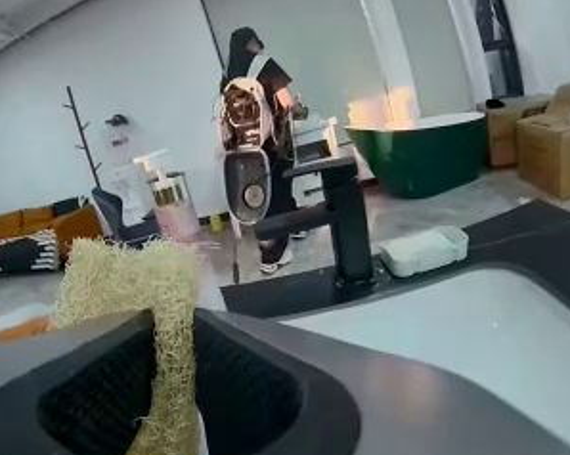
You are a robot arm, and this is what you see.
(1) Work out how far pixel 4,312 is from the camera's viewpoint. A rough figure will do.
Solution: 1.7 m.
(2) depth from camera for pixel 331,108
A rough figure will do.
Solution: 2.8 m.
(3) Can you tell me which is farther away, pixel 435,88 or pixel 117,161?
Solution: Pixel 435,88.
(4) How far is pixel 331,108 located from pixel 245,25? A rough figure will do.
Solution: 1.2 m.
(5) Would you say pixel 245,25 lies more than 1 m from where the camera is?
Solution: Yes.
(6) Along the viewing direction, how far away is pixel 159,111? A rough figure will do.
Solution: 2.5 m.
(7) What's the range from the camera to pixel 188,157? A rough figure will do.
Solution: 2.7 m.
